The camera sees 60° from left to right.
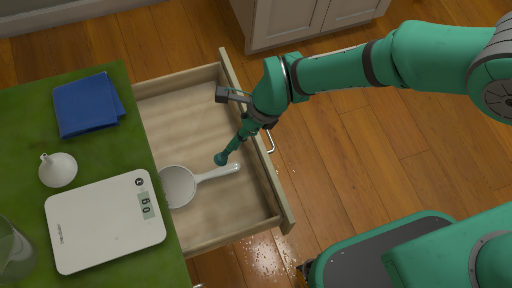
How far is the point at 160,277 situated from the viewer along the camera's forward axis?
0.886 meters

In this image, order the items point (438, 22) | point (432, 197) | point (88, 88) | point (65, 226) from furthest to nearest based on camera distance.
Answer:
point (438, 22), point (432, 197), point (88, 88), point (65, 226)

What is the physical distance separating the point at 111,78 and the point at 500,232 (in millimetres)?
905

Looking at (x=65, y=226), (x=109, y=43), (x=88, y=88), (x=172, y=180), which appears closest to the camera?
(x=65, y=226)

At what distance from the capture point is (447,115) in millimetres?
1772

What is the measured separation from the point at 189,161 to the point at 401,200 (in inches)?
33.98

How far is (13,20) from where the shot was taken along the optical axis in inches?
66.36

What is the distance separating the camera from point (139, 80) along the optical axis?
1.721 metres

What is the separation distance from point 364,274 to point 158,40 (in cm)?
120.3

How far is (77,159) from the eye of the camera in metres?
0.972

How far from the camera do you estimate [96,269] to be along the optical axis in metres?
0.882

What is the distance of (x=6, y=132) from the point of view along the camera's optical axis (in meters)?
0.984

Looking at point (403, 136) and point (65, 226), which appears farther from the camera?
point (403, 136)

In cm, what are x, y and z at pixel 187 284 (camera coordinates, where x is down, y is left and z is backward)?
(28.3, 13.8, -88.5)

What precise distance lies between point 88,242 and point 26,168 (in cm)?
22.8

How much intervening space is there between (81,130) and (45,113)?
10.8 centimetres

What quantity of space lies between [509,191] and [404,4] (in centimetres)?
92.1

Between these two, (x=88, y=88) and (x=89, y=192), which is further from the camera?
(x=88, y=88)

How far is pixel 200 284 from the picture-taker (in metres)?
0.974

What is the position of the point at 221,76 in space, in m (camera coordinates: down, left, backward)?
(-0.183, 0.093, -1.191)

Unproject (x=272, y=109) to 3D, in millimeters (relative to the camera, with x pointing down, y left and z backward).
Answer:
(-62, -30, -786)

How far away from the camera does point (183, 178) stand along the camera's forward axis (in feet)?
3.630

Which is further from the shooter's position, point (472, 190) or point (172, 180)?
point (472, 190)
